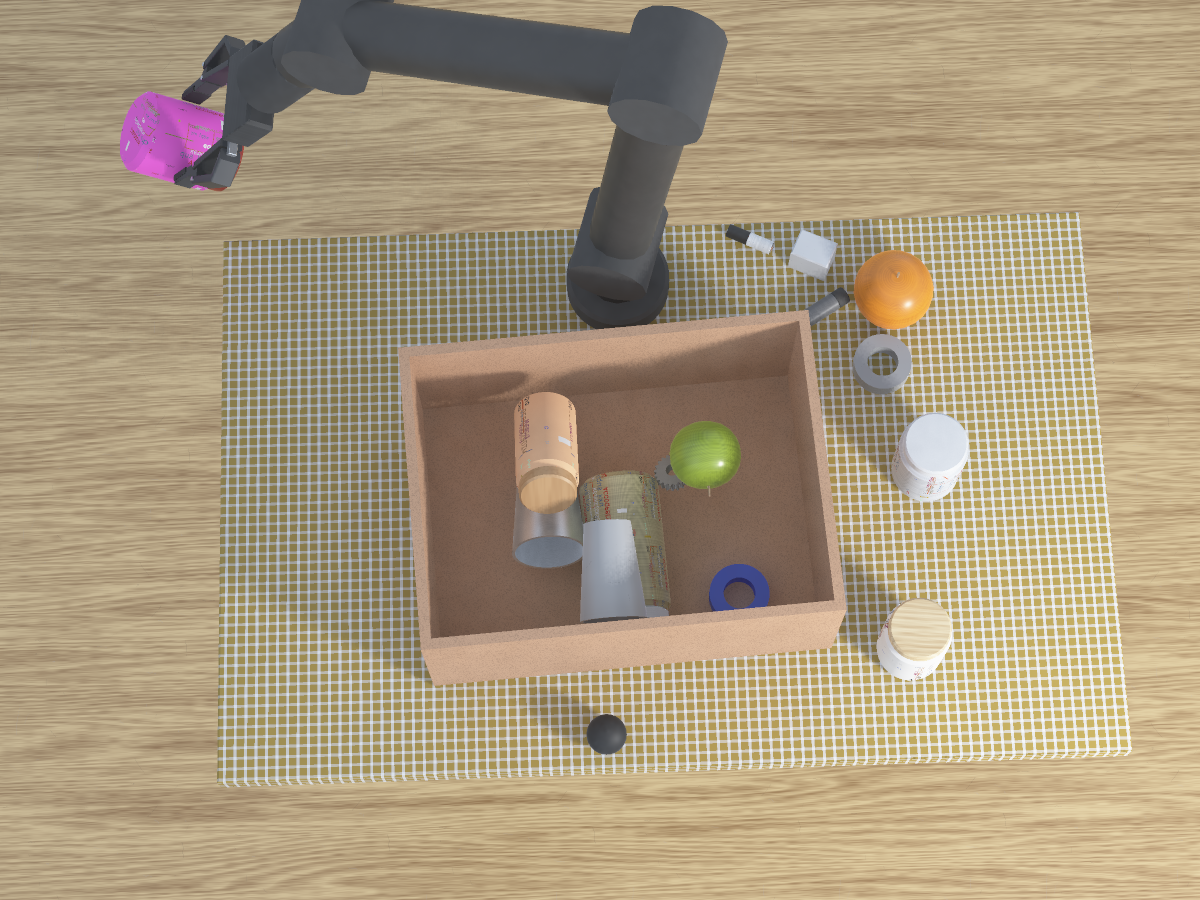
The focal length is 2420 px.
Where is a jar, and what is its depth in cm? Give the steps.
Position in the image: (546, 452)
Edges: (543, 392), (549, 513)
Apparent size = √((549 − 543)² + (513 − 392)²) = 121 px
True size ≈ 12.4 cm
Distance from the camera = focal length × true size ÷ apparent size = 2420 × 12.4 ÷ 121 = 248.0 cm
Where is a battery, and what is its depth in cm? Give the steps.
Position in the image: (749, 239)
Edges: (728, 230), (772, 248)
Apparent size = √((772 − 728)² + (248 − 230)²) = 48 px
True size ≈ 5.1 cm
Distance from the camera = focal length × true size ÷ apparent size = 2420 × 5.1 ÷ 48 = 257.1 cm
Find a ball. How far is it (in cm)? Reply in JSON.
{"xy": [606, 734], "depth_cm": 236.4}
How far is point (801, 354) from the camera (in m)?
2.356
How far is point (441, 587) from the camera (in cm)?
244.6
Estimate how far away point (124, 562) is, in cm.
336.1
